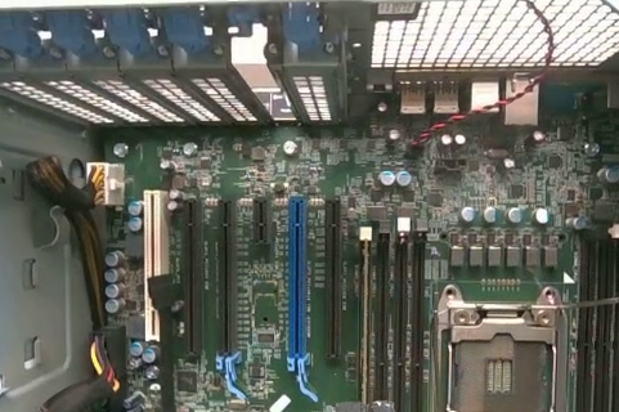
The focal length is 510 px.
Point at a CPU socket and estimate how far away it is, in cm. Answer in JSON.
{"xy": [503, 402], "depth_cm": 29.0}
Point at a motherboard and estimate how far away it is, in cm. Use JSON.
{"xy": [443, 282], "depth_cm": 29.2}
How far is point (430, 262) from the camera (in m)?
0.292
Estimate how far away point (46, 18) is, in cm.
17.0
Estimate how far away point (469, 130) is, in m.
0.288
